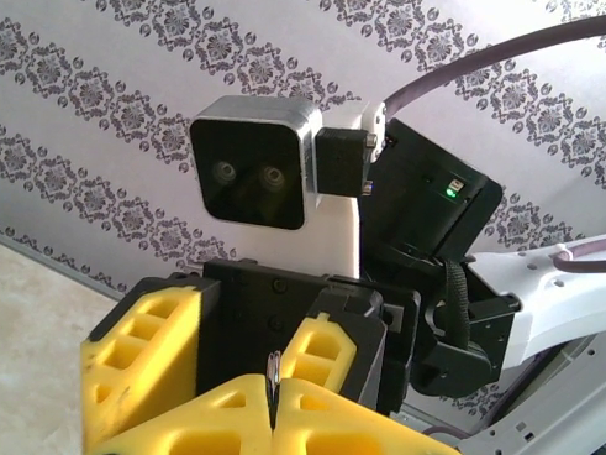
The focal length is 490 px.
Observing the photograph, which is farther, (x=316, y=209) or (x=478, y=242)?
(x=478, y=242)

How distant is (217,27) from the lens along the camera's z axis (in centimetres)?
59.3

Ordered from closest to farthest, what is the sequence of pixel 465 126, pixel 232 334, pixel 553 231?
pixel 232 334
pixel 465 126
pixel 553 231

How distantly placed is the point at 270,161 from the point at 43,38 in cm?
57.0

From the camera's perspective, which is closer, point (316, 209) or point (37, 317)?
point (316, 209)

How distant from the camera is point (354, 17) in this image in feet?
1.958

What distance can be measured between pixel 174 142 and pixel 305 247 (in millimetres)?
498

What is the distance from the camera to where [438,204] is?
0.234m

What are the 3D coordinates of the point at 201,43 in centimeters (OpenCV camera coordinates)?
(-12.7, -22.9, 59.9)

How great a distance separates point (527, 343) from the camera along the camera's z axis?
0.978 ft

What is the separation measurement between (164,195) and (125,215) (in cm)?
6.6

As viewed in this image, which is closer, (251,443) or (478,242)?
(251,443)

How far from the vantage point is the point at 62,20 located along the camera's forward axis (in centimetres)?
58.1

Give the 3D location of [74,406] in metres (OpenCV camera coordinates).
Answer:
(-0.220, 0.172, 0.452)

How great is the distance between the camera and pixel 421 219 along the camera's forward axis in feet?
0.774

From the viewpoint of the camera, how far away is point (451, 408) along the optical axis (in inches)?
31.91

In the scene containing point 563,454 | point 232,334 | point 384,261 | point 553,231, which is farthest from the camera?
point 553,231

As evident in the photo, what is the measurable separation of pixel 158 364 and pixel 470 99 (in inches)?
23.60

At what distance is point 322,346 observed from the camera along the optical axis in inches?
5.71

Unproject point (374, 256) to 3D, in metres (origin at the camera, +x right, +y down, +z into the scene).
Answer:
(0.035, 0.014, 0.244)

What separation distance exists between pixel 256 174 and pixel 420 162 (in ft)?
0.308

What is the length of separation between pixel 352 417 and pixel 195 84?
59.9cm

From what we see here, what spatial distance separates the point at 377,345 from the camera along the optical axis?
14.1cm
